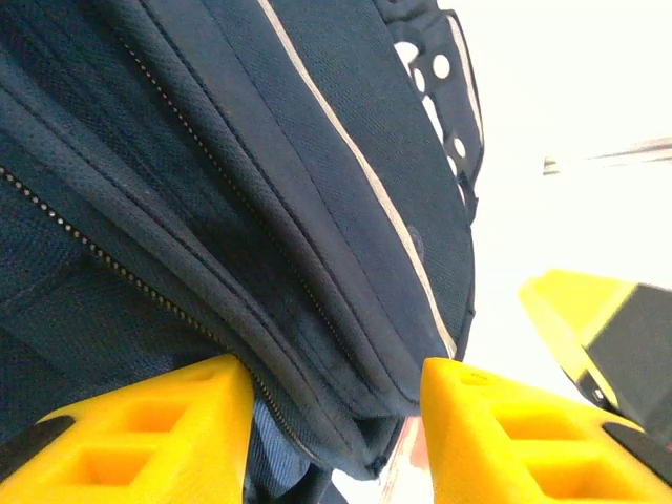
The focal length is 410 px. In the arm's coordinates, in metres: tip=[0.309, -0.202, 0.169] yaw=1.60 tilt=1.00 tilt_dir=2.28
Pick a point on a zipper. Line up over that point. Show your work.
Zipper: at (159, 300)
Spot straight below the gripper: (321, 374)
Gap right in the picture ≈ -0.035 m
Gap up in the picture ≈ 0.019 m
Picture right, in the arm's axes = (cos(yaw), sin(yaw)) = (cos(1.60), sin(1.60)) = (-0.029, 1.000)
Picture up, in the arm's axes = (-sin(yaw), cos(yaw)) = (-1.000, -0.029)
Move = gap right × picture right + gap up × picture up = -0.035 × (-0.029, 1.000) + 0.019 × (-1.000, -0.029) = (-0.018, -0.036) m
Target = tip + move = (0.309, -0.202) + (-0.018, -0.036) = (0.291, -0.238) m
Length of the move = √((-0.018)² + (-0.036)²) = 0.040 m
Lined up before moving (within 0.02 m)? 0.040 ≥ 0.02, so no
